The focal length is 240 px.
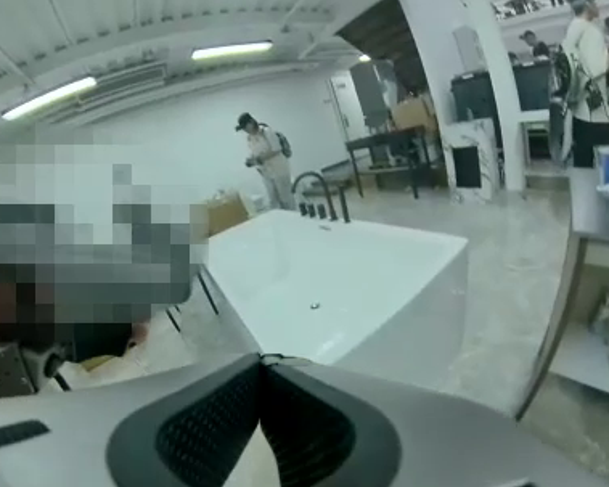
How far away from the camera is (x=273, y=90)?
3.33 metres

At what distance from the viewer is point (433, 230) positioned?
1.93m

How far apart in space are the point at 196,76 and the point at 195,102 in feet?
1.23

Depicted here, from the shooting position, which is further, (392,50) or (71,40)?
(392,50)

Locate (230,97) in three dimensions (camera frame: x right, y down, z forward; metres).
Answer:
(-1.017, -2.143, 3.080)

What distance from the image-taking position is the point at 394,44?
8.891 feet

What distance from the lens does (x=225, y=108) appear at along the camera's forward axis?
308.0cm

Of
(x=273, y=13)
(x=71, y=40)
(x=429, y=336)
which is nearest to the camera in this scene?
(x=429, y=336)

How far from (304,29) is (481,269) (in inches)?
129.59

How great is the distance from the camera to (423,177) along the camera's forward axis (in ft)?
9.08

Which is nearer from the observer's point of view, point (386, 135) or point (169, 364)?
point (169, 364)

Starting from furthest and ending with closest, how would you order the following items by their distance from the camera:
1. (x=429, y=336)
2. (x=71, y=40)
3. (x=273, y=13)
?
(x=273, y=13), (x=71, y=40), (x=429, y=336)

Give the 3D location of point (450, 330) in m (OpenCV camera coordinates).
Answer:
(0.518, 0.301, 0.792)

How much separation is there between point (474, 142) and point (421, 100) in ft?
3.05

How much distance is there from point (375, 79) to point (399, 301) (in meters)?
3.25

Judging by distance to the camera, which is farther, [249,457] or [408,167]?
[408,167]

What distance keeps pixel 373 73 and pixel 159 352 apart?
3.79 m

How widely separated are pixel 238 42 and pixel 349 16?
141.9cm

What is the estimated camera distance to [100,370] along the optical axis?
4.181ft

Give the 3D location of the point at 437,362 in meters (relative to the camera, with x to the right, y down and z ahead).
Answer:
(0.483, 0.417, 0.789)

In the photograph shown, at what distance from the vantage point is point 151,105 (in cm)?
262.7

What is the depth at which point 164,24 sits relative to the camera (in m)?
1.65

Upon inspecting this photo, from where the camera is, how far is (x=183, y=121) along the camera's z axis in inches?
112.79
